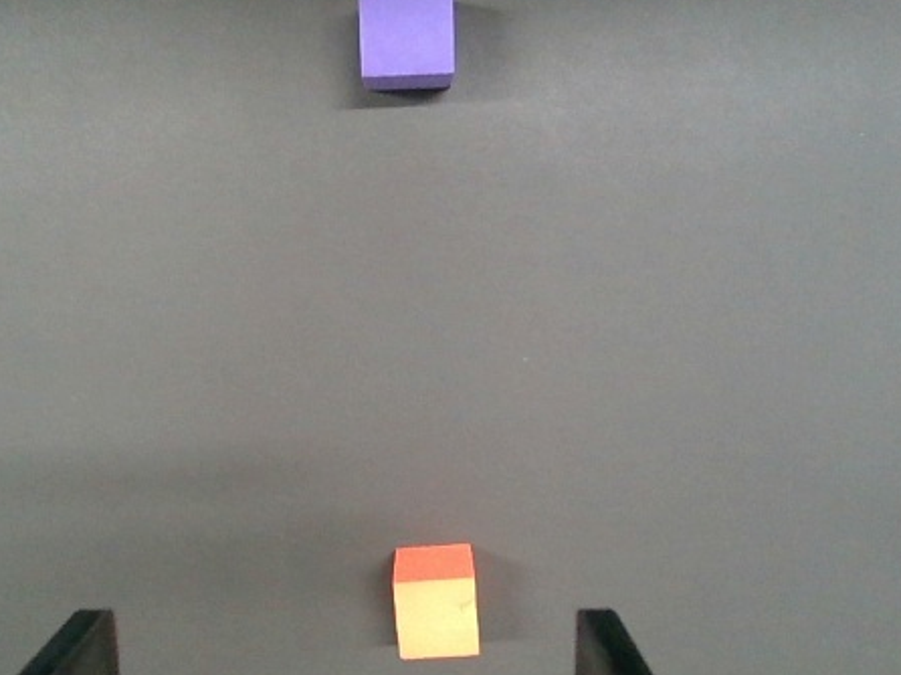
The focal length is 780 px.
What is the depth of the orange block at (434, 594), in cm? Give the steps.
Physical span ≈ 8.3 cm
Opposite edges: (431, 546), (439, 657)
Span in pixels = √((439 - 431)² + (657 - 546)²) = 111 px
Depth = focal length · physical span / span in pixels = 780 · 8.3 / 111 = 58.3 cm
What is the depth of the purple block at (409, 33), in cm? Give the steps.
Physical span ≈ 6.1 cm
Opposite edges: (361, 35), (454, 32)
Span in pixels = √((454 - 361)² + (35 - 32)²) = 93 px
Depth = focal length · physical span / span in pixels = 780 · 6.1 / 93 = 51.2 cm
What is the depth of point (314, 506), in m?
0.63
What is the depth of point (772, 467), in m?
0.61
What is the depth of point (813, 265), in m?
0.58
